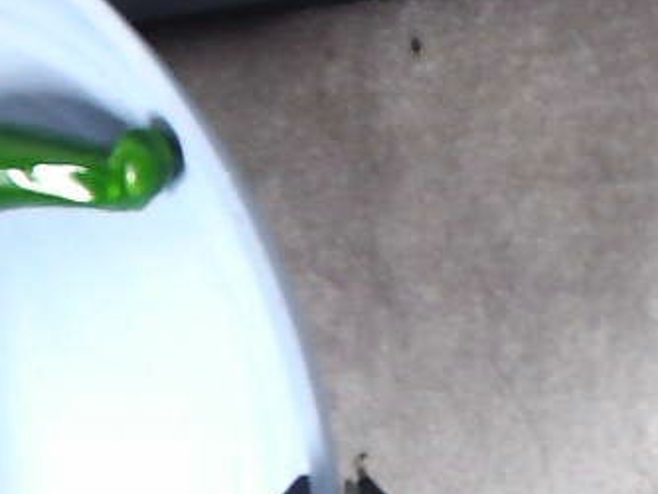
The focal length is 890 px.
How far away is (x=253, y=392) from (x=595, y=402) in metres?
0.094

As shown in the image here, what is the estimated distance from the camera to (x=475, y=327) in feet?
0.712

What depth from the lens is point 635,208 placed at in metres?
0.199

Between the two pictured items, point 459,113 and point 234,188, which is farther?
point 459,113

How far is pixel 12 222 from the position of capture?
17.0 centimetres

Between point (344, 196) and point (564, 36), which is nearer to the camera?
point (564, 36)

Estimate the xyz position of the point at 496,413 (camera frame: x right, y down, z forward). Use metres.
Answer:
(0.041, 0.041, 0.215)

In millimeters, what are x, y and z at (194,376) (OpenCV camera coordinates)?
(-24, 23, 155)

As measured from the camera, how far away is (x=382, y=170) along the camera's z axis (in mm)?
227

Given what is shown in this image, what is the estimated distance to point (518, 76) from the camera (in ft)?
0.691

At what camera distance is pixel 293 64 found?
237mm

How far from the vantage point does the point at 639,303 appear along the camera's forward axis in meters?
0.199

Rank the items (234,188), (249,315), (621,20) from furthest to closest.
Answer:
(621,20), (249,315), (234,188)

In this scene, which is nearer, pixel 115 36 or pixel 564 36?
pixel 115 36

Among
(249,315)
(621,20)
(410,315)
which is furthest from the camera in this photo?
(410,315)

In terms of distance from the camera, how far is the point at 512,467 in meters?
0.214

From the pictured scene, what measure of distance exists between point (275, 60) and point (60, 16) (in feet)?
0.328

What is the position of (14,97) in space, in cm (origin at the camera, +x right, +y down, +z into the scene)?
(-5.5, -2.6, 16.0)

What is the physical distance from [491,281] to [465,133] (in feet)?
0.119

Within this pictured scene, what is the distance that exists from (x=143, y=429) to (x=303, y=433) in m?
0.055

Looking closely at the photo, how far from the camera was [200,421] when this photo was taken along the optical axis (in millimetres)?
156

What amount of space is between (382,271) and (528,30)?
2.63 inches

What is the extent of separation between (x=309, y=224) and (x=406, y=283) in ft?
0.104
